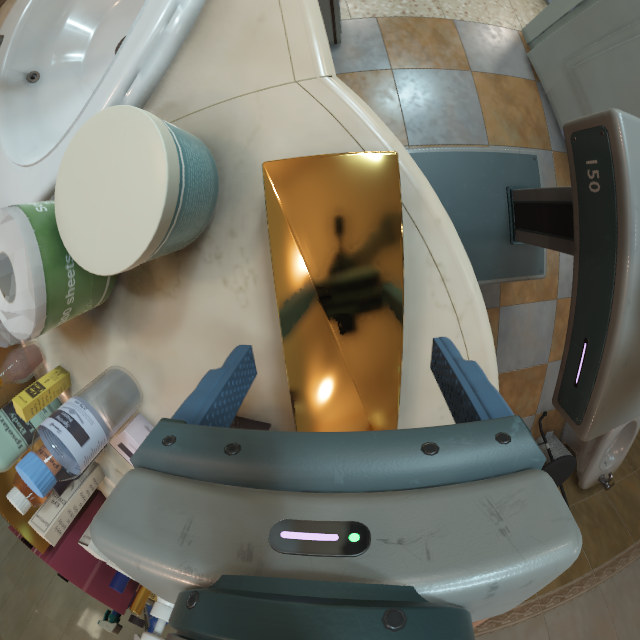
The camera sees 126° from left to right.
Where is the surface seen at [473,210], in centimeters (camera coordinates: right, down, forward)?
(45.0, -32.1, 72.9)

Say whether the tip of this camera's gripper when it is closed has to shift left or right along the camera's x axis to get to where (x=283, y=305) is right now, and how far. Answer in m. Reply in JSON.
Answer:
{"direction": "left", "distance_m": 0.034}

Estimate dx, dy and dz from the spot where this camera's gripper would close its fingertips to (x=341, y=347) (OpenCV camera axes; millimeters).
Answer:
(1, -4, 15)

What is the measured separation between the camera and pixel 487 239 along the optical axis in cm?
75.3

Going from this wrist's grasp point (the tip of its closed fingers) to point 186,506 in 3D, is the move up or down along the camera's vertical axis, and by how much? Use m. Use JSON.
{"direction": "down", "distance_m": 0.020}

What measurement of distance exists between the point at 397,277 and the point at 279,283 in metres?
0.068

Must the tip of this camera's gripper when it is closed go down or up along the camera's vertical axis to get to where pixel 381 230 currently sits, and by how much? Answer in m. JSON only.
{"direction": "up", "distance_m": 0.070}

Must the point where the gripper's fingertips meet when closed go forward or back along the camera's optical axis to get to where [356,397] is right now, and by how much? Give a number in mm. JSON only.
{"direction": "forward", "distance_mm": 27}

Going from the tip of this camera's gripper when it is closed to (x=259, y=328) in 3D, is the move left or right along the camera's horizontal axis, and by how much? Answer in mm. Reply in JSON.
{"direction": "left", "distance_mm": 60}

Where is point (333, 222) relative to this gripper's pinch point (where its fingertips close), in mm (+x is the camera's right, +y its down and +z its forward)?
(-5, -74, -11)

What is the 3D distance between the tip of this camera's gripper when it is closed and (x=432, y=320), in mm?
91

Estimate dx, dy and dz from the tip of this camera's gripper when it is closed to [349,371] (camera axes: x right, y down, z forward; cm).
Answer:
(0.6, 1.2, 2.0)

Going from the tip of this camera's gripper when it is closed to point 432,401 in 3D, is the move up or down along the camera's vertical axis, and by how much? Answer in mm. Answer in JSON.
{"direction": "down", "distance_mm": 51}

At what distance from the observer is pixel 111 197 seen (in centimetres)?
12.6

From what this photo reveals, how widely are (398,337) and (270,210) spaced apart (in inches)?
4.14

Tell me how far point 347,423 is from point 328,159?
170 millimetres

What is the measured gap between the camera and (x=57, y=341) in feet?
0.862

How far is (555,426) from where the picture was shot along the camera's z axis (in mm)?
1263

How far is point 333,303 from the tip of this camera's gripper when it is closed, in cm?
3.1

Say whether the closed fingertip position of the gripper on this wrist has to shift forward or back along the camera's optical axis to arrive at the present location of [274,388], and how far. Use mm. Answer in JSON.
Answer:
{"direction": "forward", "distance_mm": 84}
